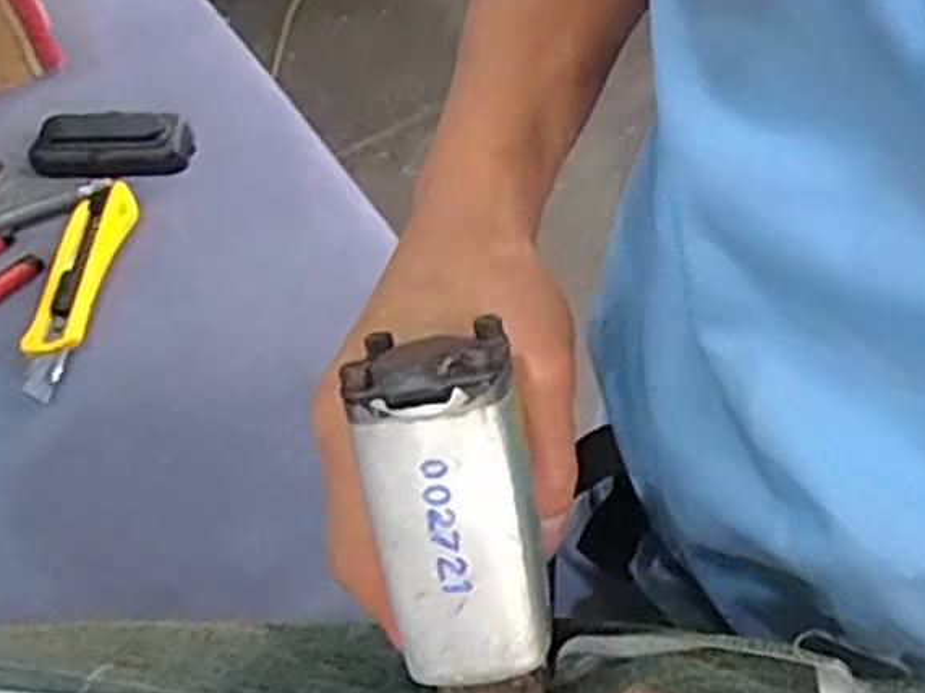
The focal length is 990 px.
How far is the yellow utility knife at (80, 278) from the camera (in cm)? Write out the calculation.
Edge pixels: (123, 181), (26, 394)
Real size parallel to the image plane ≈ 15.4 cm
Size in pixels = √((123 − 26)² + (394 − 181)²) = 234 px
Depth = focal length × real size / size in pixels = 990 × 15.4 / 234 = 65.2 cm
